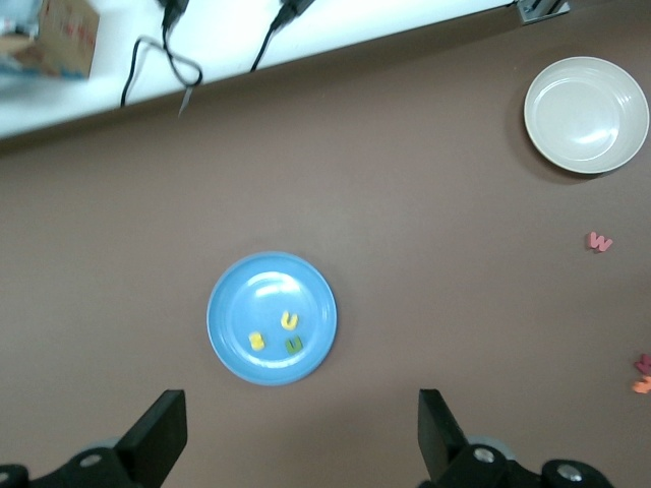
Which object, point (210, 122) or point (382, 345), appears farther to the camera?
point (210, 122)

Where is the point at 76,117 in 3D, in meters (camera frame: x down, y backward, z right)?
(-0.228, -0.679, -0.438)

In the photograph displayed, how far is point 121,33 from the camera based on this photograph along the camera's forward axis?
2.276ft

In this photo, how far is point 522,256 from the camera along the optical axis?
0.625 metres

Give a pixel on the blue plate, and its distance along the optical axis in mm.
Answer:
(244, 295), 621 mm

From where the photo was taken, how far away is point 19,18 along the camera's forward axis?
1.914 ft

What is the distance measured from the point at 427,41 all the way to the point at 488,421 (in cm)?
62.9

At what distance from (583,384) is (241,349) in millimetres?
528

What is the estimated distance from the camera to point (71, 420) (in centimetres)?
61.0

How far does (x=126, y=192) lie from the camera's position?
652 millimetres

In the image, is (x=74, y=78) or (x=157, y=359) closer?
(x=157, y=359)

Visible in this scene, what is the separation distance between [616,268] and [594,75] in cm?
32.2

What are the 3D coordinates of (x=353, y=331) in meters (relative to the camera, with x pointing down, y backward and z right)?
(0.130, -0.617, 0.039)

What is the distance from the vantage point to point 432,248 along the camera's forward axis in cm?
63.0

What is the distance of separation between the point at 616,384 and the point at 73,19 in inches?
40.96

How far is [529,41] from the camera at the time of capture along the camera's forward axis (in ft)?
2.194

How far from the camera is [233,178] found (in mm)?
651

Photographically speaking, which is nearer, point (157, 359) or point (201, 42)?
point (157, 359)
